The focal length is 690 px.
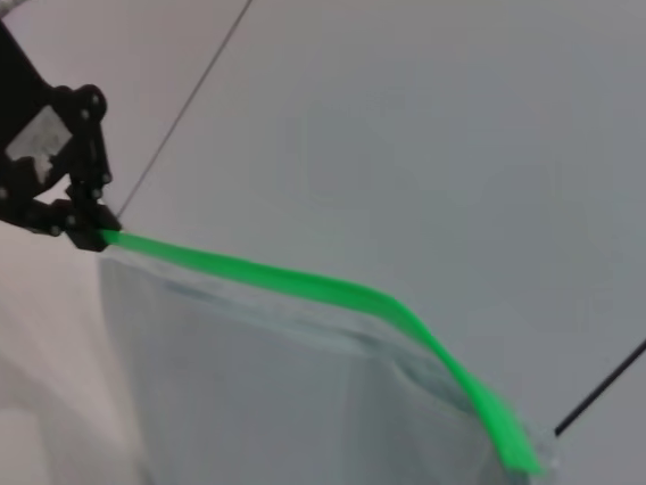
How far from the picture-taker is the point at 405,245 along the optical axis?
472 millimetres

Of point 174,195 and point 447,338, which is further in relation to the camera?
point 174,195

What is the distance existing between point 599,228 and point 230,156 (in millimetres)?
296

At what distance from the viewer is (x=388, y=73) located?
48.9 cm

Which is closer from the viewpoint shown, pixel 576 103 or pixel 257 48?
pixel 576 103

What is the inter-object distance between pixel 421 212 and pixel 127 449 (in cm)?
24.0

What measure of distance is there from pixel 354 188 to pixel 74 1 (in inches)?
15.21

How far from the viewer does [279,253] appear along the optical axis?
0.533m

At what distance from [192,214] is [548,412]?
327 millimetres

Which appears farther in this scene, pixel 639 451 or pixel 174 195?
pixel 174 195

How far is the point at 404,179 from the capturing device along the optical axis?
1.560 ft

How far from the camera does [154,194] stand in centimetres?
61.2

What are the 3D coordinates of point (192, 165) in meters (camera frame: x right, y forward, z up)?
(-0.111, 0.588, 0.065)

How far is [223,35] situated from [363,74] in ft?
0.476

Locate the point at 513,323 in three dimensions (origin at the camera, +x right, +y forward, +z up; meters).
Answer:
(0.117, 0.424, -0.050)

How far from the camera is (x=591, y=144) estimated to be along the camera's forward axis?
0.406 m

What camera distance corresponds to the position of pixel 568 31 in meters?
0.419

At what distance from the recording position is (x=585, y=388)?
39.5cm

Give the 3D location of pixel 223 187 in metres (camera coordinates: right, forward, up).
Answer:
(-0.082, 0.568, 0.045)

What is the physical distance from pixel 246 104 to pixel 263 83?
0.022 metres

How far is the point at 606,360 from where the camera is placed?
38.7 centimetres
